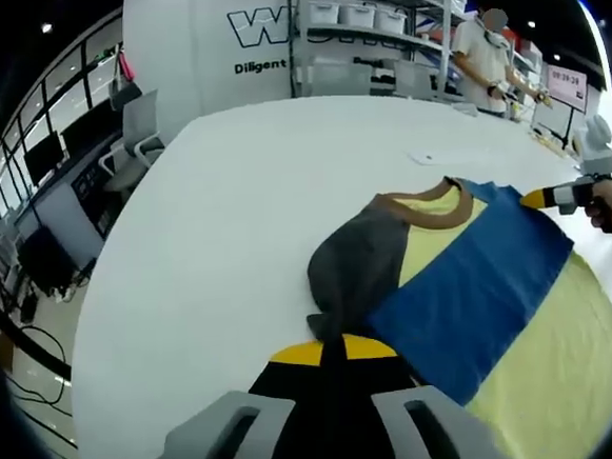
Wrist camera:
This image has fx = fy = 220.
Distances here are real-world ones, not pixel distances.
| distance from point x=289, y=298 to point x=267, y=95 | 239.3 cm |
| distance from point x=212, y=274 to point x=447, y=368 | 17.7 cm |
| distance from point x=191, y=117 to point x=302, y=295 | 239.0 cm |
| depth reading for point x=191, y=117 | 185.2 cm |
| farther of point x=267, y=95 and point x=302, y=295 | Point x=267, y=95 |
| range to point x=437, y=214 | 19.0 cm |
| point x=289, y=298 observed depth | 14.5 cm |
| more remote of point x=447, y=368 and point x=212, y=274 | Point x=212, y=274 |
